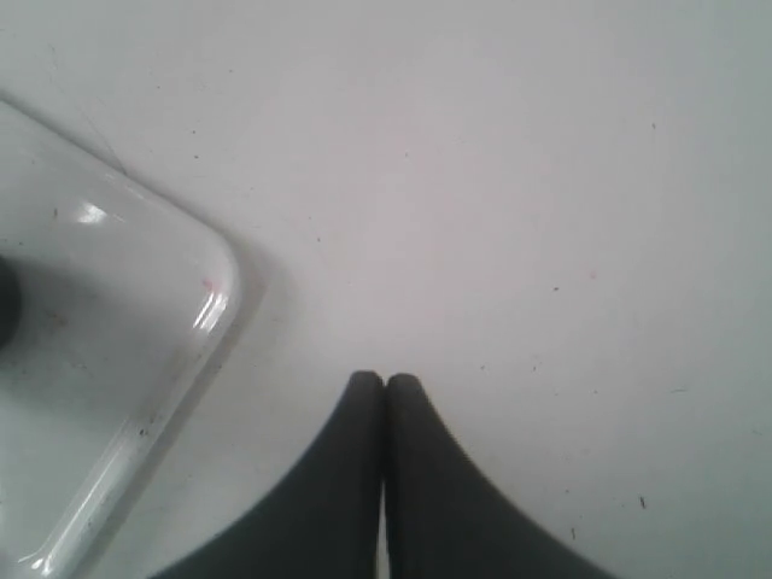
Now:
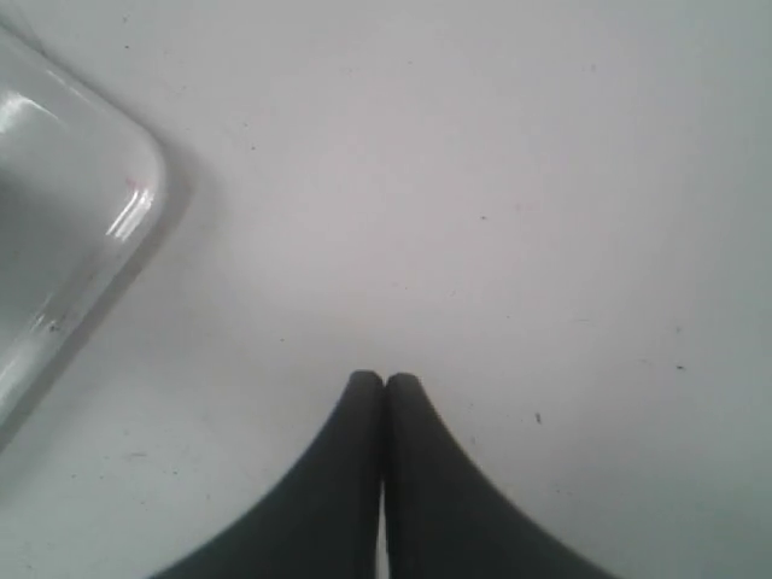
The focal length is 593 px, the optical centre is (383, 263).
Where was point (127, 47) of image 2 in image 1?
[197, 157]
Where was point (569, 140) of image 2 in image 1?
[640, 198]
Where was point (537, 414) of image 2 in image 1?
[640, 494]
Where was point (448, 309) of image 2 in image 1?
[529, 385]
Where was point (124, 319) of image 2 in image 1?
[208, 418]
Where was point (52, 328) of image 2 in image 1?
[141, 433]
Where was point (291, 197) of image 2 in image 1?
[359, 283]
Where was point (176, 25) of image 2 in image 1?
[240, 132]
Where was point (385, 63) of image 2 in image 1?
[440, 142]
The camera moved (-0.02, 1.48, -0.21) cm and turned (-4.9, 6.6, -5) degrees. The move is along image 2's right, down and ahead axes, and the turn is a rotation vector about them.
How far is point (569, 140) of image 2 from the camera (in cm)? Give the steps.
Match in image 1: (640, 198)
Lens distortion: small
Corrected for the turn = (640, 198) rotated by (4.9, -6.6, 5) degrees = (571, 169)
Disparity in y = 169 - 140 = 29 px
Pixels from centre = 169 - 263 = -94 px
Depth = (focal length * move down - pixels from centre * move ahead) / disparity = (593 * 1.48 - (-94) * (-0.21)) / 29 = (877.64 - 19.74) / 29 = 857.9 / 29 = 29.6 cm
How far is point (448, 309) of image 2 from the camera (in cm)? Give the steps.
Match in image 1: (529, 385)
Lens distortion: small
Corrected for the turn = (529, 385) rotated by (4.9, -6.6, 5) degrees = (448, 340)
Disparity in y = 340 - 309 = 31 px
Pixels from centre = 340 - 263 = 77 px
Depth = (focal length * move down - pixels from centre * move ahead) / disparity = (593 * 1.48 - 77 * (-0.21)) / 31 = (877.64 - (-16.17)) / 31 = 893.81 / 31 = 28.8 cm
